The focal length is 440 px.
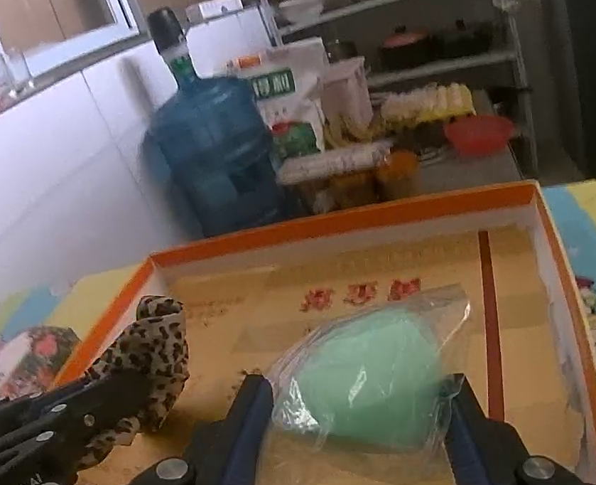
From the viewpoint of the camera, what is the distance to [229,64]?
48.38 inches

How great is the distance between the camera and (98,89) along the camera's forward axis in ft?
2.865

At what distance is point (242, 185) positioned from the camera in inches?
40.50

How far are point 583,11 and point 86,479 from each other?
181.8 cm

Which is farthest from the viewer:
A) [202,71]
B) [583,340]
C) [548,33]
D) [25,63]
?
[548,33]

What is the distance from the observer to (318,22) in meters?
1.725

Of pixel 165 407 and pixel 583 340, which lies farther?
pixel 165 407

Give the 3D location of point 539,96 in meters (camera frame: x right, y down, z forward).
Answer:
(1.150, -0.737, 1.807)

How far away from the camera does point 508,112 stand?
1702 mm

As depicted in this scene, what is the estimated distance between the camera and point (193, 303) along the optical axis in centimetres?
32.3

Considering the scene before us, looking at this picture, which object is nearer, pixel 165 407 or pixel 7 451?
pixel 7 451

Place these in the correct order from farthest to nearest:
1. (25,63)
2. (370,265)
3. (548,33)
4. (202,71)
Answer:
(548,33)
(202,71)
(25,63)
(370,265)

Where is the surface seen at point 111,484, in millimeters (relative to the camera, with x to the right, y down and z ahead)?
(-107, 128, 197)

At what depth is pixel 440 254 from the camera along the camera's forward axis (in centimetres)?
25.6

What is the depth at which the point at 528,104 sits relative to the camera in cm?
162.4

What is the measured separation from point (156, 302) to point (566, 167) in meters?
2.077

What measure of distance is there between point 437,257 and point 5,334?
52.2 cm

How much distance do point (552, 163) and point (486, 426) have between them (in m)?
2.149

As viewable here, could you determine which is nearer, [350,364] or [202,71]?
[350,364]

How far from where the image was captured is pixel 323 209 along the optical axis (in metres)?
1.007

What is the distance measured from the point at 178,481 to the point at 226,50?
1.538 meters

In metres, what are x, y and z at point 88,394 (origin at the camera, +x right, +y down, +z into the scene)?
(-0.089, 0.061, 0.160)

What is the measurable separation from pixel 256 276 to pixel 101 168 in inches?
27.52
